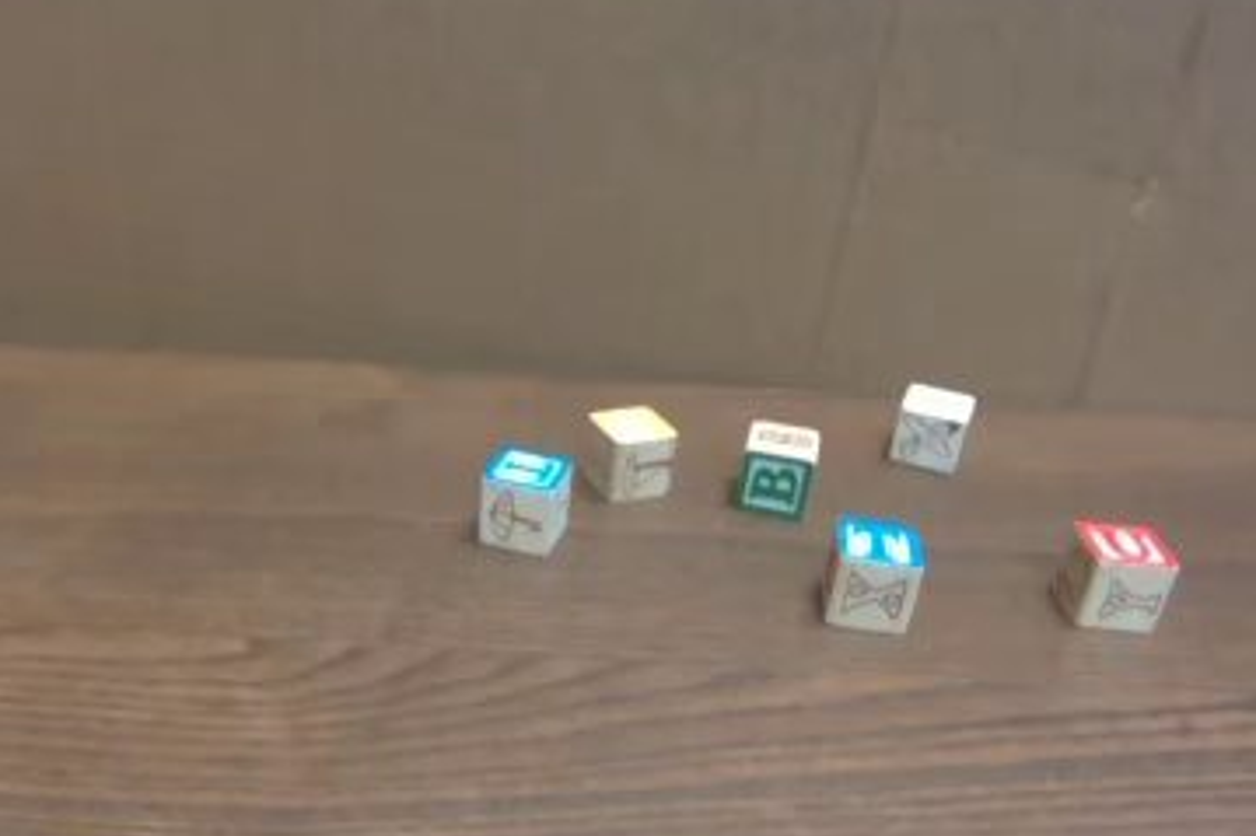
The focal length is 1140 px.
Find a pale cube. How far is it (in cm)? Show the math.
Pixel: (879, 561)
Edge pixels: (865, 627), (887, 521)
Size in pixels = √((887 - 865)² + (627 - 521)²) = 108 px
Physical size ≈ 4.0 cm
Depth = focal length × physical size / size in pixels = 1140 × 4.0 / 108 = 42.2 cm
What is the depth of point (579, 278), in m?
0.603
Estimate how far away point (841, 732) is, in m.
0.372
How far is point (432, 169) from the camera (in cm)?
57.9
